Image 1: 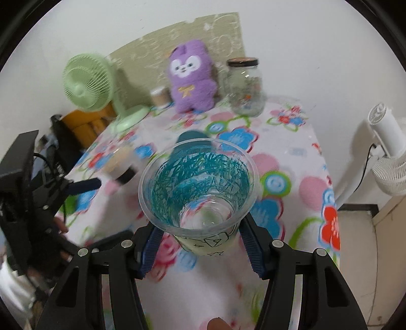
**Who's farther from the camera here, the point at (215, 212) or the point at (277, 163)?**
The point at (277, 163).

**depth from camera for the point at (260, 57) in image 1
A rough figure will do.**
34 centimetres.

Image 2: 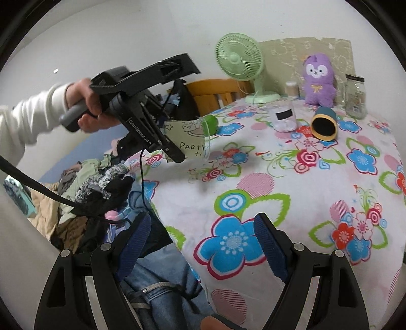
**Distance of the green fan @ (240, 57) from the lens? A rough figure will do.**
46 centimetres.

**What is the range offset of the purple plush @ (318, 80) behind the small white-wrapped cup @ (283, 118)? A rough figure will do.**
5 centimetres.

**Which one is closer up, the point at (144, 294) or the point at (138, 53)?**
The point at (144, 294).

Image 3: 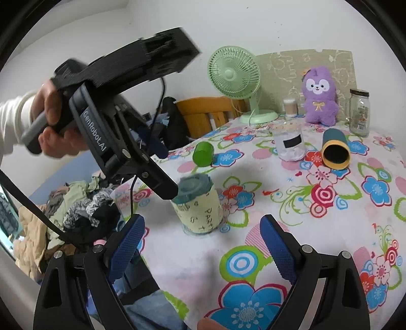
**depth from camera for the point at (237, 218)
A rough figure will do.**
23 centimetres.

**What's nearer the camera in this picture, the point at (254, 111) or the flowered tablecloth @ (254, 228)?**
The flowered tablecloth @ (254, 228).

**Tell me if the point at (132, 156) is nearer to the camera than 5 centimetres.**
Nope.

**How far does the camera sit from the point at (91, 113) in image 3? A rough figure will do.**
8 centimetres.

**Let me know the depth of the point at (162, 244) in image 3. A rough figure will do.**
22 centimetres.

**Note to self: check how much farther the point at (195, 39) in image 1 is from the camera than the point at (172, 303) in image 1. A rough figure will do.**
20 centimetres.

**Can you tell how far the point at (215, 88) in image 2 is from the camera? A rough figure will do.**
93 centimetres.

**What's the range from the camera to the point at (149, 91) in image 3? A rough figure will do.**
134 centimetres.

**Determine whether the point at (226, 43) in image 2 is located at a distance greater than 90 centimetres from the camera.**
Nope.

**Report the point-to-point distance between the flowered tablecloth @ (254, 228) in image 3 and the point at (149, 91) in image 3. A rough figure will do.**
156 centimetres.

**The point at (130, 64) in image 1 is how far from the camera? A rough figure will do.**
44 centimetres.

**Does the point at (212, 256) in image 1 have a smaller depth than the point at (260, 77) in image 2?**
Yep.

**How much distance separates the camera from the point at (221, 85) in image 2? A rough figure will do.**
87 centimetres.

